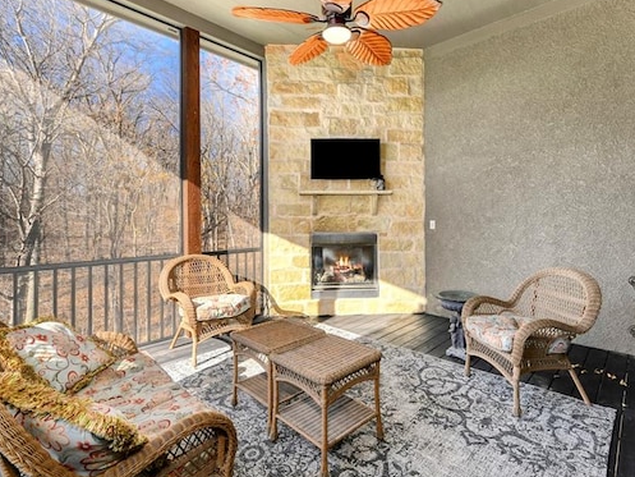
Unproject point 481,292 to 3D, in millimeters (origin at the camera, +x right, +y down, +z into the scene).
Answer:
(1810, 590, 3751)

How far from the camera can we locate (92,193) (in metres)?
3.19

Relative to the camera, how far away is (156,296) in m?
3.76

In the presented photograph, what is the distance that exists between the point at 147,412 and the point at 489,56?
4.27 metres

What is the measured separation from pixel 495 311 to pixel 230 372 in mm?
2227

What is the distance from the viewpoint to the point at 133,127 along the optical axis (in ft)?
11.1

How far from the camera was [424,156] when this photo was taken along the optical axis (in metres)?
4.24

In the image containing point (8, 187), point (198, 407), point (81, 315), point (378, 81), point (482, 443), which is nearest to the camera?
point (198, 407)

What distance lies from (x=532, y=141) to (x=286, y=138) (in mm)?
2667

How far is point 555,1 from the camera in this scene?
313cm

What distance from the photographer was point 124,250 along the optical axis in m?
3.40

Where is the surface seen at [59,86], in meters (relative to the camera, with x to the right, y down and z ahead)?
(-2.09, -1.24, 2.98)

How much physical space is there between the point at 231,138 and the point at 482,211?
2.95m

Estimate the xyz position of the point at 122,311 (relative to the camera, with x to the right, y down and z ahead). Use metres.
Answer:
(-1.87, 0.70, 3.52)

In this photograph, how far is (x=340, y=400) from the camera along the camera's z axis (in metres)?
2.06

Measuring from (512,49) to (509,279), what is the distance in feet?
7.82

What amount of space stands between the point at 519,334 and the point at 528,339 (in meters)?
0.10

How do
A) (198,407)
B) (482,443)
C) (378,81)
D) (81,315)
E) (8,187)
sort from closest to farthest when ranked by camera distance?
(198,407), (482,443), (8,187), (81,315), (378,81)

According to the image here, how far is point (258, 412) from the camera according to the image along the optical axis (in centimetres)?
224

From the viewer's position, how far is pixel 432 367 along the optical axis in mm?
2764

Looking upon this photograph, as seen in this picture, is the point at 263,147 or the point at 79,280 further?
the point at 263,147

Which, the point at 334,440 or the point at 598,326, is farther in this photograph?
the point at 598,326
